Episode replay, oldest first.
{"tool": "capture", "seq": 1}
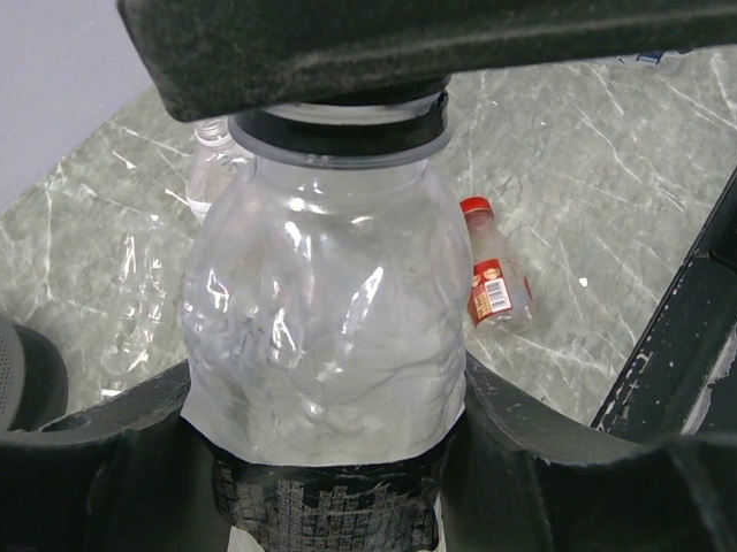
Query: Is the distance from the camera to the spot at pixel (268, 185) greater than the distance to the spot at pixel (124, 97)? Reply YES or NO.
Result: NO
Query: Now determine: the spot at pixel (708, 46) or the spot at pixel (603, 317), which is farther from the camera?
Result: the spot at pixel (603, 317)
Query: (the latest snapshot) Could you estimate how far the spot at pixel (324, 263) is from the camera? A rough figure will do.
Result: 0.08 m
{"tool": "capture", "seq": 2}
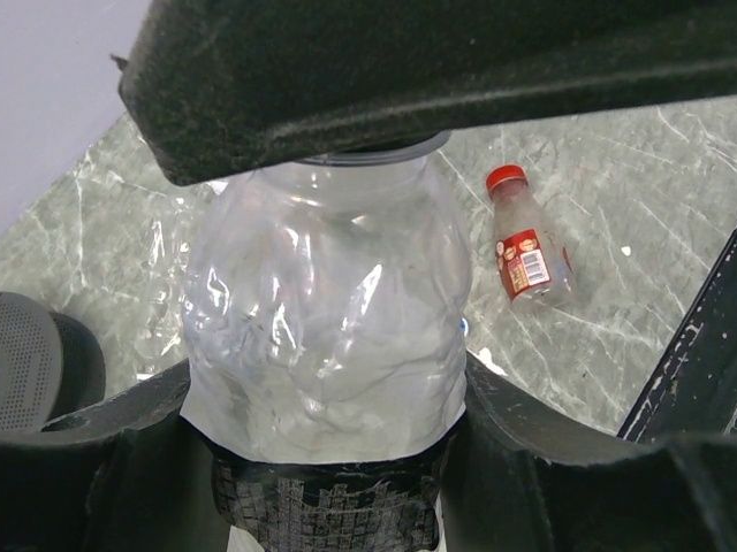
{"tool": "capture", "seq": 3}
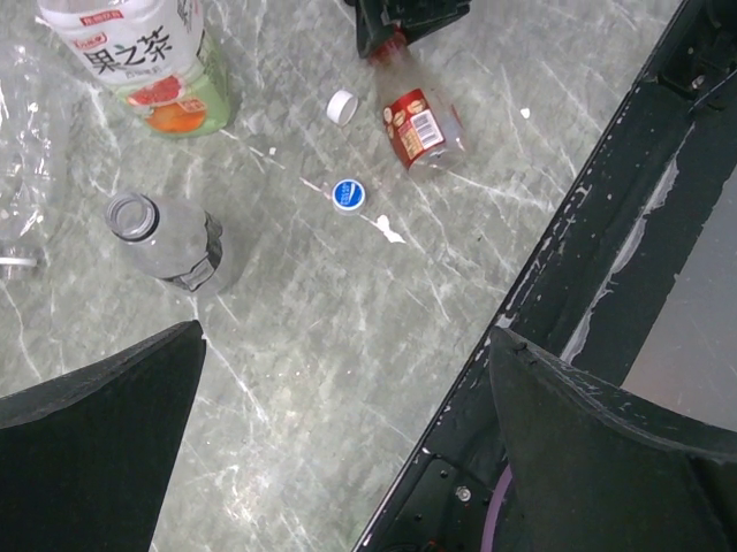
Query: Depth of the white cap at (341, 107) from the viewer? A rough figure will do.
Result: 0.45 m
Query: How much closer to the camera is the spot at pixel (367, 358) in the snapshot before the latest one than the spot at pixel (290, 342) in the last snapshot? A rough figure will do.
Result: 0.36 m
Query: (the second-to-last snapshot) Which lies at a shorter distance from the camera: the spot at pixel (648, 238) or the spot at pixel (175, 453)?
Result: the spot at pixel (175, 453)
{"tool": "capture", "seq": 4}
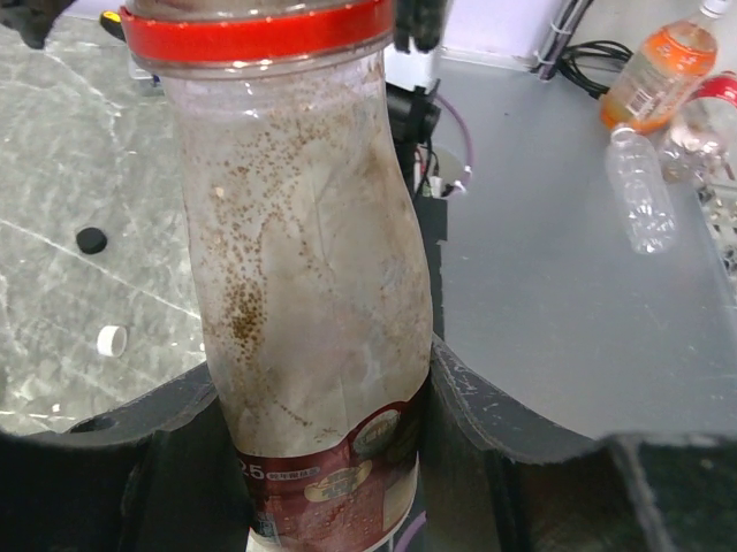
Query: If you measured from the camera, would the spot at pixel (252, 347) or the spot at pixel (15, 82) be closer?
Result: the spot at pixel (252, 347)
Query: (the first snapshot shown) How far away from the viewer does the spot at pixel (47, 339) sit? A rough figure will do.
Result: 0.54 m
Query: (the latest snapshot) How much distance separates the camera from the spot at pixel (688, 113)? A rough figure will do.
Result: 0.73 m
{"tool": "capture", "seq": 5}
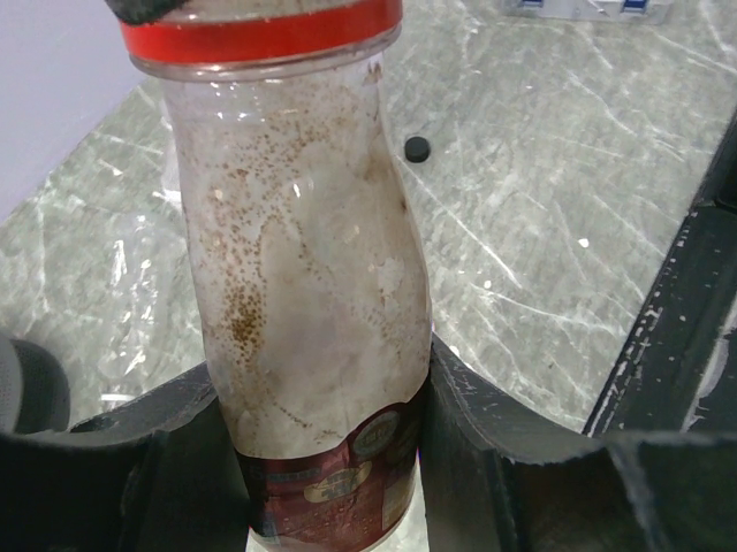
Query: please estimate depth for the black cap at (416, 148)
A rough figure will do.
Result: 0.57 m
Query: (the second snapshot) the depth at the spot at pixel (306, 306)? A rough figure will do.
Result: 0.08 m
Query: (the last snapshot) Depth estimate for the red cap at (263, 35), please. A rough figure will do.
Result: 0.06 m
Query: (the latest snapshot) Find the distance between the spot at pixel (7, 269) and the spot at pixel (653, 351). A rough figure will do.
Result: 0.71 m
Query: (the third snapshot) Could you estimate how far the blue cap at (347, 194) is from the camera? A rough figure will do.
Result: 0.45 m
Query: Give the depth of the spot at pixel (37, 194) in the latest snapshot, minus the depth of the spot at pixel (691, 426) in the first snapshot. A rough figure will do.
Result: 0.20 m
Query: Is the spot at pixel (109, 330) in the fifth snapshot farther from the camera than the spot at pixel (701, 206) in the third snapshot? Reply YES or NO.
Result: YES
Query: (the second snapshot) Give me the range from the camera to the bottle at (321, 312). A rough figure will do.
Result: 0.08 m
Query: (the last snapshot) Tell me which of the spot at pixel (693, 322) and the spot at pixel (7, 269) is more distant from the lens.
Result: the spot at pixel (7, 269)
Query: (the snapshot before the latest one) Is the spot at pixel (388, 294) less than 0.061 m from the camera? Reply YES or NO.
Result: NO
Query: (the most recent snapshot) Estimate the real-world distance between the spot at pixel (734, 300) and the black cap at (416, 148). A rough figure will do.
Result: 0.35 m
